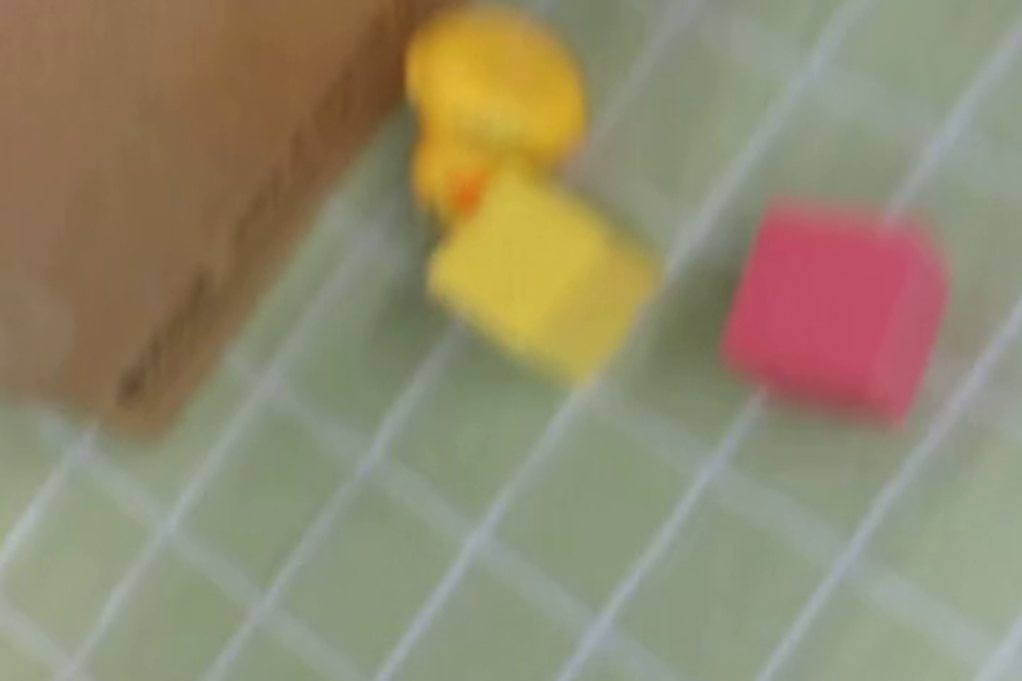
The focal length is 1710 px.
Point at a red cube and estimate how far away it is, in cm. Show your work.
Location: (841, 296)
Opposite edges: (743, 280), (934, 334)
Apparent size = √((934 − 743)² + (334 − 280)²) = 198 px
Actual size ≈ 4.7 cm
Distance = focal length × actual size / apparent size = 1710 × 4.7 / 198 = 40.6 cm
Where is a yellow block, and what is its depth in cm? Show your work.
Location: (537, 273)
Opposite edges: (467, 219), (623, 337)
Apparent size = √((623 − 467)² + (337 − 219)²) = 196 px
Actual size ≈ 5.0 cm
Distance = focal length × actual size / apparent size = 1710 × 5.0 / 196 = 43.6 cm
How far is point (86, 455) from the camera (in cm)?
49.6
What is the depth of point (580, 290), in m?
0.409
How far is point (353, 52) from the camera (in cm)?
45.2
